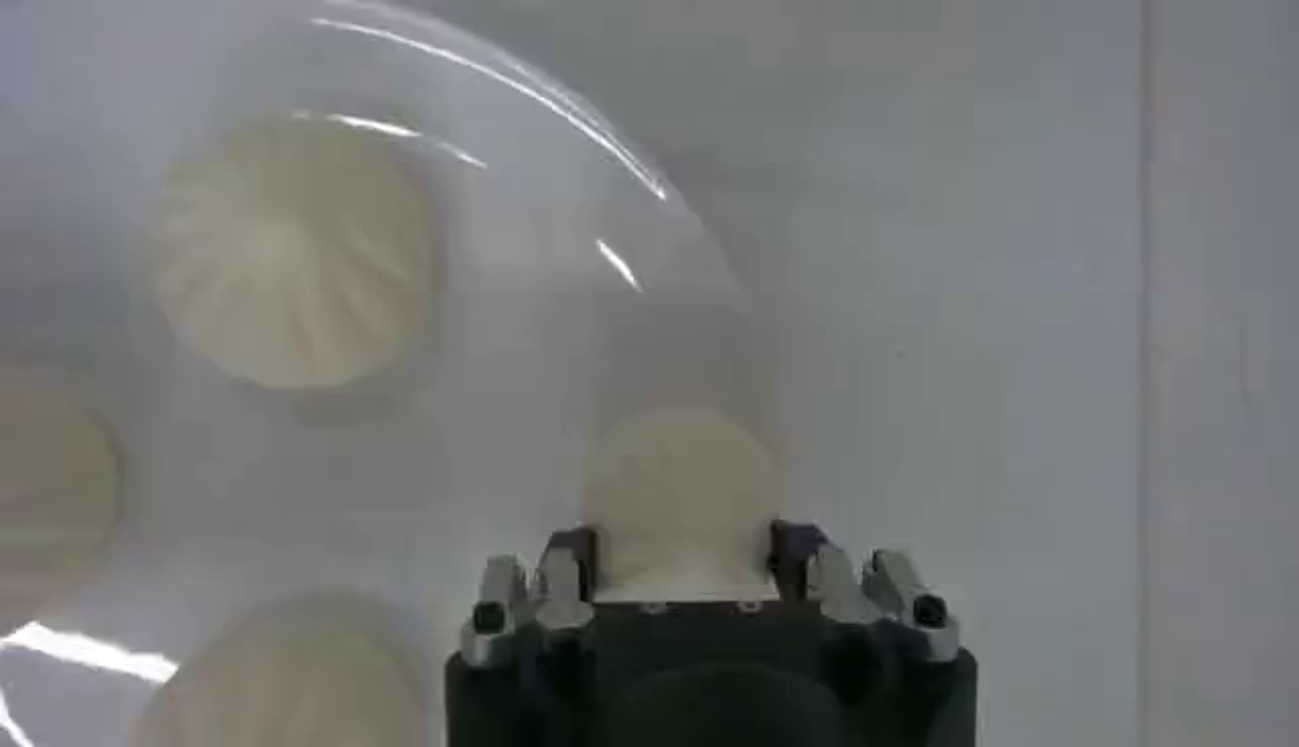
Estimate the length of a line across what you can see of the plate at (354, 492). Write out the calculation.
Real span ~ 21.5 cm
Opposite edges: (55, 373), (749, 373)
Apparent span = 749 - 55 = 694 px
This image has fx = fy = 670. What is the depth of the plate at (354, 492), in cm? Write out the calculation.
Distance from the camera = focal length * real span / apparent span = 670 * 21.5 / 694 = 20.8 cm
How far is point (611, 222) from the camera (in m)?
0.232
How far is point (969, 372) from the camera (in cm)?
29.1
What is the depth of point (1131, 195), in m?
0.328
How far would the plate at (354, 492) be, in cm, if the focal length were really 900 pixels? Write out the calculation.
Distance from the camera = focal length * real span / apparent span = 900 * 21.5 / 694 = 27.9 cm
